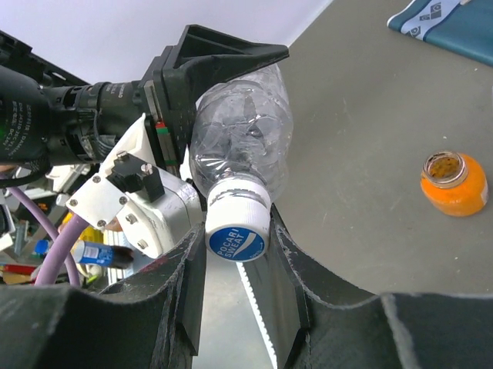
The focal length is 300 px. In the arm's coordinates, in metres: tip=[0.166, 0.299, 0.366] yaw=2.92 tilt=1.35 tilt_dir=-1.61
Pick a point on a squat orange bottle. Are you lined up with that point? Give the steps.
Squat orange bottle: at (454, 184)
Going straight down, the gripper lands at: (238, 227)
Offset right in the picture ~ 0.087 m
Offset up in the picture ~ 0.089 m
Picture right, in the arm's axes = (cos(yaw), sin(yaw)) = (cos(2.92), sin(2.92)) = (-0.976, 0.220)
Picture up, in the arm's axes = (-sin(yaw), cos(yaw)) = (-0.220, -0.976)
Move = offset right * picture right + offset up * picture up = 0.087 * (-0.976, 0.220) + 0.089 * (-0.220, -0.976) = (-0.104, -0.068) m
Goal = tip + move = (0.166, 0.299) + (-0.104, -0.068) = (0.062, 0.231) m
Distance to move = sqrt((-0.104)**2 + (-0.068)**2) = 0.124 m
Lined up (within 0.02 m)? 0.124 >= 0.02, so no
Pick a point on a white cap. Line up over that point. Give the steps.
White cap: at (239, 219)
Going straight down, the gripper lands at: (238, 227)
Offset right in the picture ~ 0.015 m
Offset up in the picture ~ -0.003 m
Picture right, in the arm's axes = (cos(yaw), sin(yaw)) = (cos(2.92), sin(2.92)) = (-0.976, 0.220)
Picture up, in the arm's axes = (-sin(yaw), cos(yaw)) = (-0.220, -0.976)
Move = offset right * picture right + offset up * picture up = 0.015 * (-0.976, 0.220) + (-0.003) * (-0.220, -0.976) = (-0.014, 0.006) m
Goal = tip + move = (0.166, 0.299) + (-0.014, 0.006) = (0.152, 0.305) m
Distance to move = sqrt((-0.014)**2 + 0.006**2) = 0.015 m
Lined up before the move (within 0.02 m)? 0.015 < 0.02, so yes
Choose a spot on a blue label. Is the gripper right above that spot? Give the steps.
Blue label: at (236, 244)
Going straight down, the gripper lands at: (238, 227)
Offset right in the picture ~ 0.008 m
Offset up in the picture ~ -0.011 m
Picture right, in the arm's axes = (cos(yaw), sin(yaw)) = (cos(2.92), sin(2.92)) = (-0.976, 0.220)
Picture up, in the arm's axes = (-sin(yaw), cos(yaw)) = (-0.220, -0.976)
Move = offset right * picture right + offset up * picture up = 0.008 * (-0.976, 0.220) + (-0.011) * (-0.220, -0.976) = (-0.005, 0.012) m
Goal = tip + move = (0.166, 0.299) + (-0.005, 0.012) = (0.161, 0.311) m
Distance to move = sqrt((-0.005)**2 + 0.012**2) = 0.013 m
Lined up (within 0.02 m)? 0.013 < 0.02, so yes
